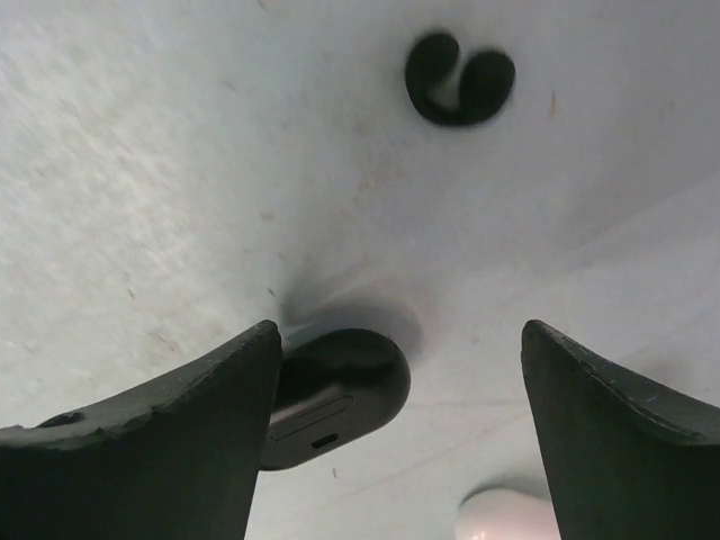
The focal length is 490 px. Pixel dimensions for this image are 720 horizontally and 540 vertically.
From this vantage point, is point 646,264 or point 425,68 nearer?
point 425,68

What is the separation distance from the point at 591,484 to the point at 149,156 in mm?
124

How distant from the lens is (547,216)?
149 millimetres

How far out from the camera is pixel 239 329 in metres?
0.157

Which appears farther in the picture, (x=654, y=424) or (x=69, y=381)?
(x=69, y=381)

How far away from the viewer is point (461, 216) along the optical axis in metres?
0.145

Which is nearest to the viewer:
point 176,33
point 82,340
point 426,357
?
point 176,33

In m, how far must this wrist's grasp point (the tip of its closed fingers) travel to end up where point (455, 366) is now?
0.044

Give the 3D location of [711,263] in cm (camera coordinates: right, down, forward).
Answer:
(13.3, -0.2, 17.1)

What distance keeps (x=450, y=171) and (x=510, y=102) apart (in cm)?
2.4

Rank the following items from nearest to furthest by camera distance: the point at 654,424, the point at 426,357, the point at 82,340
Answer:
the point at 654,424 < the point at 82,340 < the point at 426,357

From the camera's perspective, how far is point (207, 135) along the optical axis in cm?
12.2

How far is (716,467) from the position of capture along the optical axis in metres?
0.053

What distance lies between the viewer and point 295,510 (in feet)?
0.709

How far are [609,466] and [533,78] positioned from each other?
0.314 feet

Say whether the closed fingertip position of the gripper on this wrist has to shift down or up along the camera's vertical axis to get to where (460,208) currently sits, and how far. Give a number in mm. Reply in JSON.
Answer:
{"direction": "up", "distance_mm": 36}

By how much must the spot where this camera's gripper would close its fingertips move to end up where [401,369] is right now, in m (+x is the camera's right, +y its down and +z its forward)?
(0.002, 0.015, 0.012)

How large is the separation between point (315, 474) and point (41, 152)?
0.152m

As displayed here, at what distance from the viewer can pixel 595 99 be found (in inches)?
5.11

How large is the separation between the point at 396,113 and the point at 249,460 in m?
0.095

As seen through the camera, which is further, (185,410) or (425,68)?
(425,68)

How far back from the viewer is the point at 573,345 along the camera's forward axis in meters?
0.112

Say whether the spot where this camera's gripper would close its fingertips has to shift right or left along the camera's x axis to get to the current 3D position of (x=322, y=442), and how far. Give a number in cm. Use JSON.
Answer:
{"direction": "left", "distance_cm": 2.5}

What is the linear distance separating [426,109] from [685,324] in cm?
14.9

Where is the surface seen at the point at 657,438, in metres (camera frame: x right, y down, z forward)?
(0.043, 0.024, 0.065)

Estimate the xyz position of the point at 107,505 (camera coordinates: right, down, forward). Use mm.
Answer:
(-33, 31, 66)

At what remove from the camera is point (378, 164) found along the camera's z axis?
13.2 cm
